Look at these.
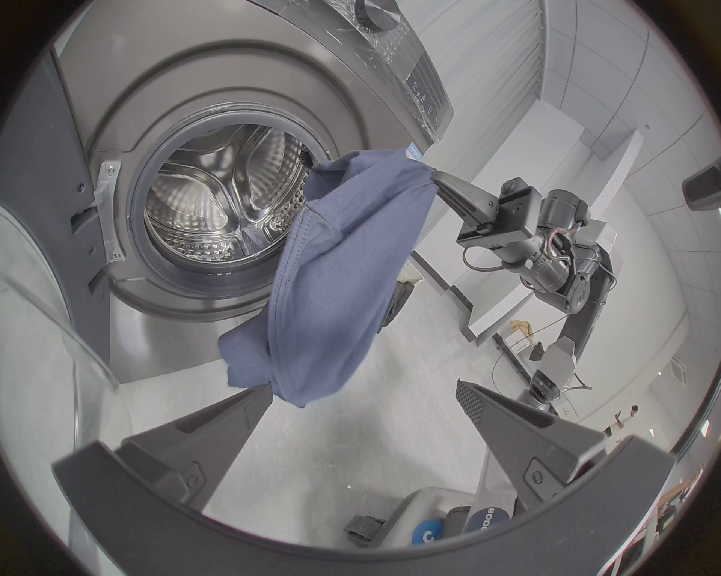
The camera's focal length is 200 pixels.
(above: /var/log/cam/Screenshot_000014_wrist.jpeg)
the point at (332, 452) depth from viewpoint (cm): 47.8
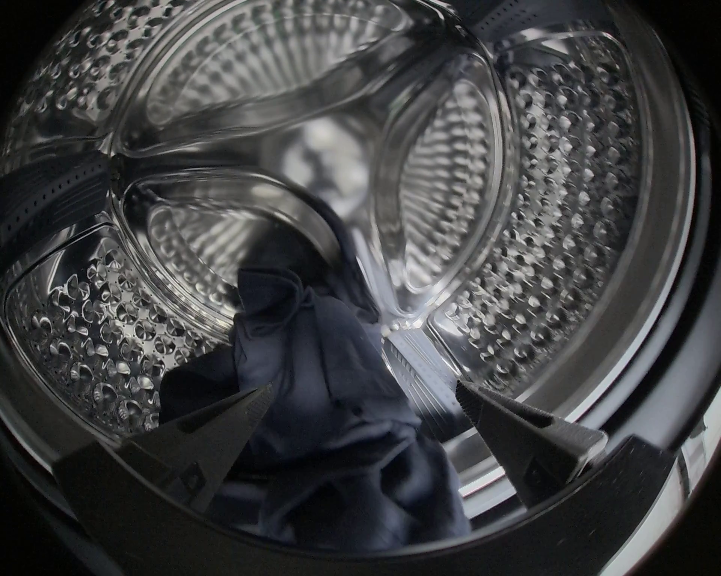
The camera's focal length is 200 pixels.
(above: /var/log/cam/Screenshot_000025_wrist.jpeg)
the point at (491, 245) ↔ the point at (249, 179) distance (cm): 30.7
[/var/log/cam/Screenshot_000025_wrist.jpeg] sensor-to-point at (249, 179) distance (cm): 15.0
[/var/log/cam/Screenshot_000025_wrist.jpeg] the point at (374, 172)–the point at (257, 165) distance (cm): 10.8
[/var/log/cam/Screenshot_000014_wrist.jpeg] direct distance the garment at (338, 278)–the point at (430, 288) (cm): 213.6
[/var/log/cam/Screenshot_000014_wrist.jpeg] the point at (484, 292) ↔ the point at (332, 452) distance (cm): 242.2
